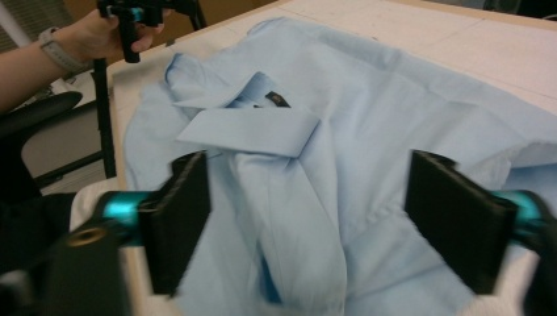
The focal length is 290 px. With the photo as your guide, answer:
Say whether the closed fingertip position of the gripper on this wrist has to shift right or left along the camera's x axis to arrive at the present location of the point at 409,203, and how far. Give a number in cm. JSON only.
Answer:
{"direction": "right", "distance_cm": 3.8}

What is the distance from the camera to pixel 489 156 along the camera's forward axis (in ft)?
0.68

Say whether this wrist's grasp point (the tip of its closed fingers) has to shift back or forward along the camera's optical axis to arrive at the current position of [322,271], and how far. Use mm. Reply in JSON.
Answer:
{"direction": "forward", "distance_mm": 55}

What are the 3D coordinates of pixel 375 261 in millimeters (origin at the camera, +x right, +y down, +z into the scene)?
(58, 63, 172)

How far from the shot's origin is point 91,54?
45.5 centimetres

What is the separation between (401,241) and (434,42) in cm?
30.9

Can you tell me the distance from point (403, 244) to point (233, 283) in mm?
111

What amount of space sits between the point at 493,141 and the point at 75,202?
457 mm

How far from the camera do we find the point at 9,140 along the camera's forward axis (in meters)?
0.43

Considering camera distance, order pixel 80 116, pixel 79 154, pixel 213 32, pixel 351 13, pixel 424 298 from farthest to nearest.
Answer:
pixel 80 116
pixel 79 154
pixel 213 32
pixel 351 13
pixel 424 298

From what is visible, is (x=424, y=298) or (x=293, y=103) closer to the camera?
(x=424, y=298)

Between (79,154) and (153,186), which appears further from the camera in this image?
(79,154)

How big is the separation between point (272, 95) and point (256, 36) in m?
0.15

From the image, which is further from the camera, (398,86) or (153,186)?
(398,86)

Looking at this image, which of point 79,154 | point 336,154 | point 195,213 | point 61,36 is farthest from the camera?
point 79,154

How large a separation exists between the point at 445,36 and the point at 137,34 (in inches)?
17.80

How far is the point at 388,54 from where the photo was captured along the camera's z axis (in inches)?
14.09

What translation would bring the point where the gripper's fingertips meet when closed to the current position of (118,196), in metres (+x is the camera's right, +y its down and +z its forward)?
(-0.053, 0.004, -0.034)

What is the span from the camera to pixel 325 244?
0.18 m

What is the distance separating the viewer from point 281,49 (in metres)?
0.42

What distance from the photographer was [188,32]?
1883 millimetres

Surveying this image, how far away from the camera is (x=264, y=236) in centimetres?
19.0

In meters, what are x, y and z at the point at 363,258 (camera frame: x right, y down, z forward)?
(0.051, 0.062, 0.172)

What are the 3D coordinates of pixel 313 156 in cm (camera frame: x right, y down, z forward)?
(2.9, -0.1, 23.8)

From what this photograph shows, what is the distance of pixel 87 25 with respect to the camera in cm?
42.1

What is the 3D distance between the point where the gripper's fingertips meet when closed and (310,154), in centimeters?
12.9

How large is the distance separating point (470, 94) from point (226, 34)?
45.0 cm
